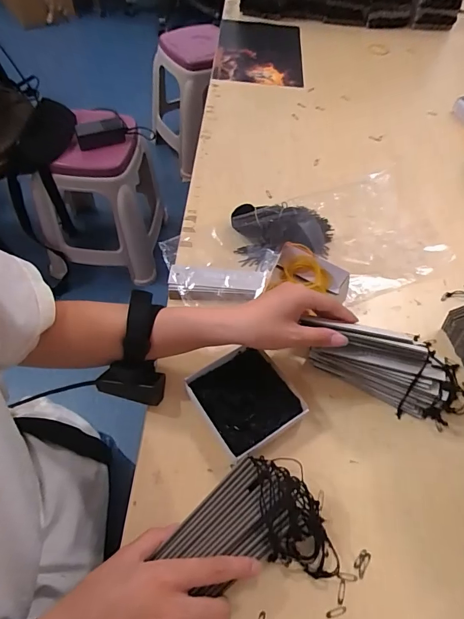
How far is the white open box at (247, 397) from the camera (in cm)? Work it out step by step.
Endpoints: (218, 359), (272, 439)
True span: about 10.9 cm
Span in pixels = sqrt((272 - 218)^2 + (439 - 359)^2) = 97 px
Focal length: about 390 px
Distance from the camera = focal length * true span / span in pixels = 390 * 10.9 / 97 = 43.8 cm
